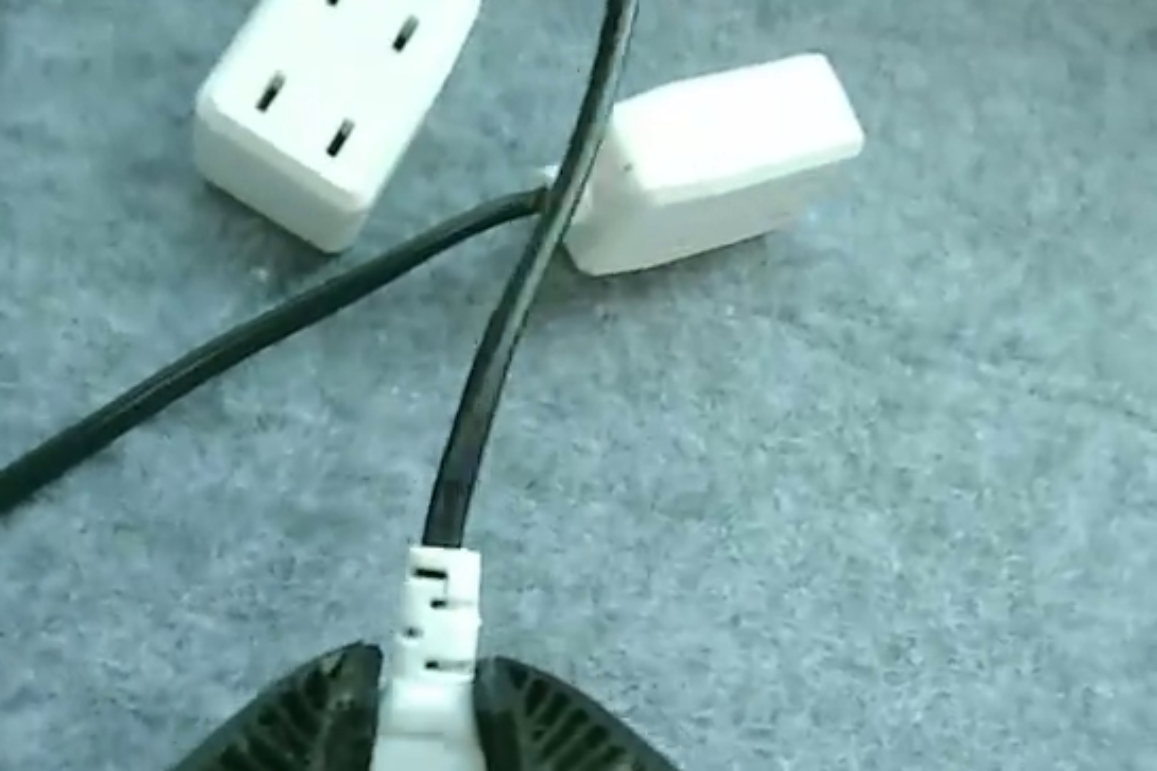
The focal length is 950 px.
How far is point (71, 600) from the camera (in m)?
0.138
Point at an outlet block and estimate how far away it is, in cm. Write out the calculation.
Position in the image: (340, 98)
Edge pixels: (244, 25), (419, 128)
Size in the image = sqrt((419 - 244)**2 + (128 - 25)**2) = 203 px
True size ~ 2.9 cm
Distance from the camera = focal length * true size / size in the image = 950 * 2.9 / 203 = 13.6 cm
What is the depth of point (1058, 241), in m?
0.212
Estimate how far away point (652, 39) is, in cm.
19.0
